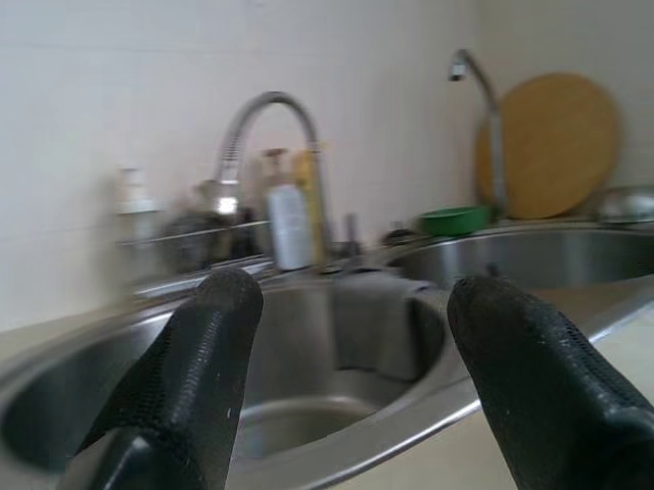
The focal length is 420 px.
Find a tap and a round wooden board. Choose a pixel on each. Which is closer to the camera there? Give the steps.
Tap: at (276, 98), depth ≈ 51.0 cm
Round wooden board: at (552, 143), depth ≈ 83.7 cm
Comparison: 51.0 < 83.7
Closer to the camera: tap
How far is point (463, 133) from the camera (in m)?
0.94
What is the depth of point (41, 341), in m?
0.45
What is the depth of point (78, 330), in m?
0.46
